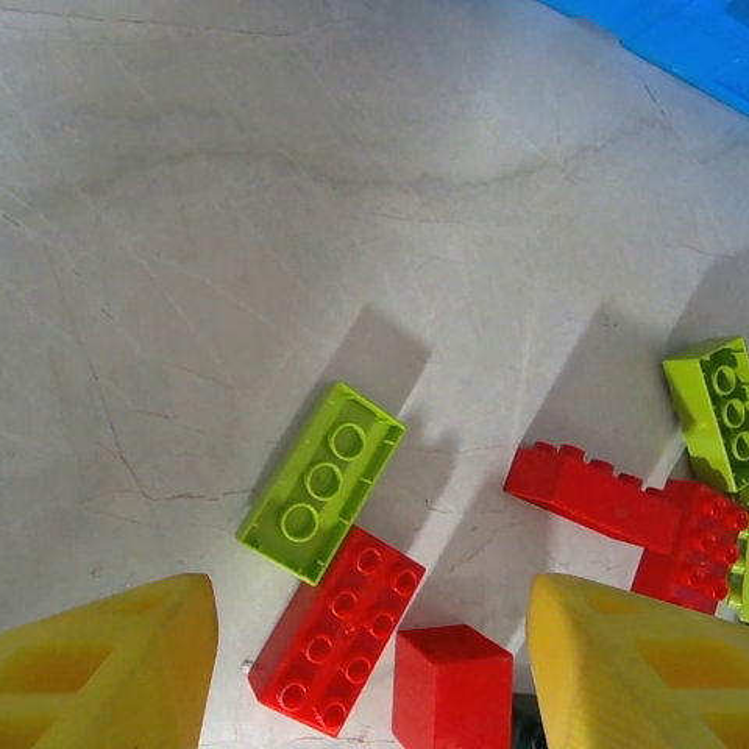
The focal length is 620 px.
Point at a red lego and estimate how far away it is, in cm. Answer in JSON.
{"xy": [314, 667], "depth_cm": 19.9}
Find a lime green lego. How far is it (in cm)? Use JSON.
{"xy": [300, 521], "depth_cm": 20.8}
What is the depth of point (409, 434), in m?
0.24
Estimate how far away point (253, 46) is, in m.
0.22
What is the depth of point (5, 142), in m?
0.19
